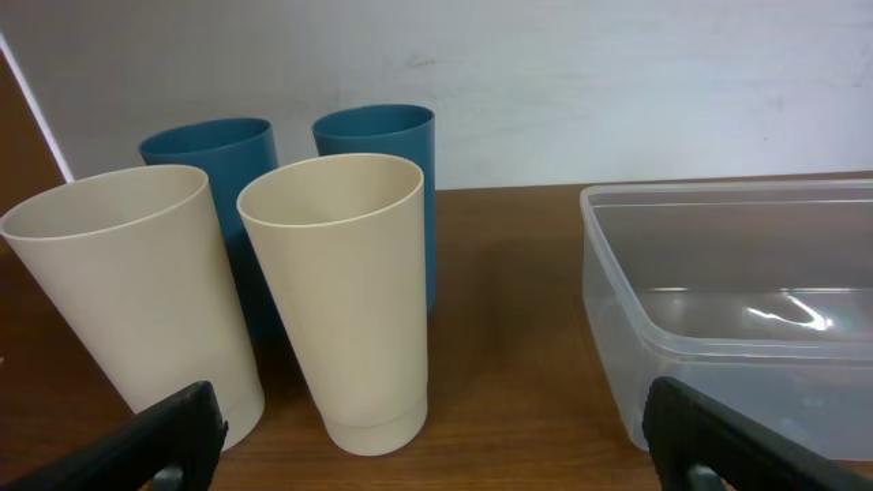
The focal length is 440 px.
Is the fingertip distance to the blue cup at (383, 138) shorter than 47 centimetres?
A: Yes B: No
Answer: A
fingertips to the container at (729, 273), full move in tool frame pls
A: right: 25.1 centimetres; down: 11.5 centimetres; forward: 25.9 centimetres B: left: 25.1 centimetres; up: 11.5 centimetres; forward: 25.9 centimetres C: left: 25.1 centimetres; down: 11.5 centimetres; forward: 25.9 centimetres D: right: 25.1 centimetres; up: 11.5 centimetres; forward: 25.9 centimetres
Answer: A
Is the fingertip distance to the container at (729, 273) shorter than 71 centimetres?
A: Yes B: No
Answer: A
